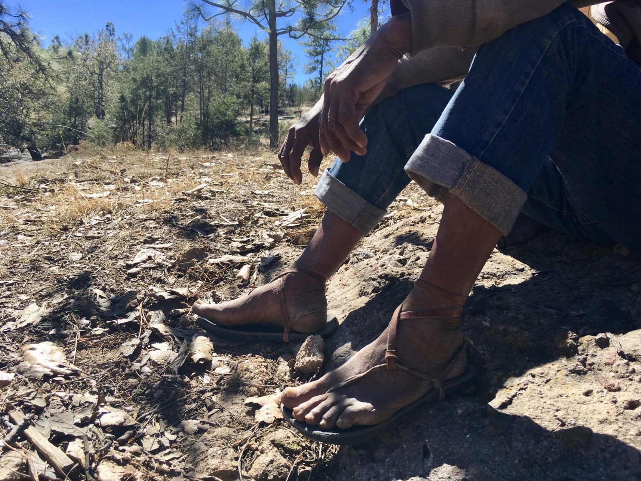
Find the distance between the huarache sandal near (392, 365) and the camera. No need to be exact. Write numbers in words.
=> Seventy-two centimetres.
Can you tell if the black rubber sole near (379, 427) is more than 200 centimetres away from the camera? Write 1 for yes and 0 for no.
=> 0
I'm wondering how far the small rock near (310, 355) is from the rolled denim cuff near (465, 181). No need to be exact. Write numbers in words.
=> Forty centimetres.
